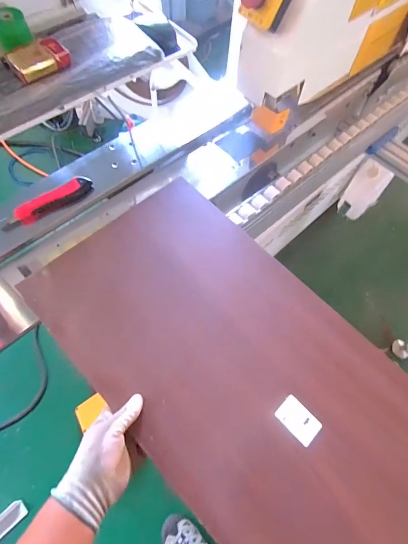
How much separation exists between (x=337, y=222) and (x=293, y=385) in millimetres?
1396

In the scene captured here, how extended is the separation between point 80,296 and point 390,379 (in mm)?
526

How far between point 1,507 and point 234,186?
1.434 m

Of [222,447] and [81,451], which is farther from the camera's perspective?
[222,447]

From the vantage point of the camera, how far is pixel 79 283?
58.5cm

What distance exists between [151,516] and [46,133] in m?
1.969

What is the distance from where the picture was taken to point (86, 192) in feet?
2.227

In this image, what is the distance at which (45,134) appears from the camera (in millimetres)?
1935

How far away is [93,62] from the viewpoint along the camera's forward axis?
610 mm

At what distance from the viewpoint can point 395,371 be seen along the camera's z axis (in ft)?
1.848

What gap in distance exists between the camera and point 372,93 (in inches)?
42.54

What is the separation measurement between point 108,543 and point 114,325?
118.7 centimetres

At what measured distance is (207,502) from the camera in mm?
473

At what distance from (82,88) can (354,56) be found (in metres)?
0.670

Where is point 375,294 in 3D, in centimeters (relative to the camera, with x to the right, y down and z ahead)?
(83.7, 10.8, 164.9)

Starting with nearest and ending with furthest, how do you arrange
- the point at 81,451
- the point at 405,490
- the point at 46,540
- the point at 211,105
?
the point at 46,540
the point at 81,451
the point at 405,490
the point at 211,105

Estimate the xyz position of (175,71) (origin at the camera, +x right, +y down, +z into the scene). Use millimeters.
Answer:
(-150, -1063, 1768)

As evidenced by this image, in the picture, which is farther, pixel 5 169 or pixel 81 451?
pixel 5 169

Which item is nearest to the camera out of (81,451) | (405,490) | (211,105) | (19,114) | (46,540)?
(46,540)

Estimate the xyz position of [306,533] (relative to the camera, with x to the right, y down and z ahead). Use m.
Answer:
(0.134, 0.339, 0.457)

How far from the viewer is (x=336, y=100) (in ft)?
3.000

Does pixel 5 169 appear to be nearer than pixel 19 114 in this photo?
No

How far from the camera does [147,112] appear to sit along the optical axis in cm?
204.2
